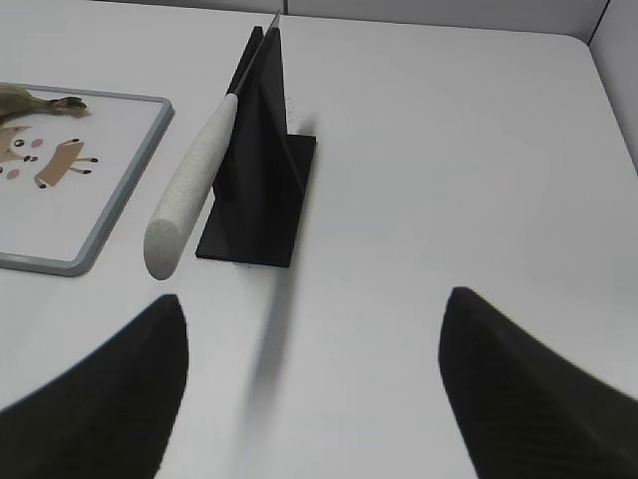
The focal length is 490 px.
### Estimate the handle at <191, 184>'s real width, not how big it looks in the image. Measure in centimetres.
The handle at <191, 184>: about 2.0 centimetres.

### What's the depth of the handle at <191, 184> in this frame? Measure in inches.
Roughly 10.0 inches.

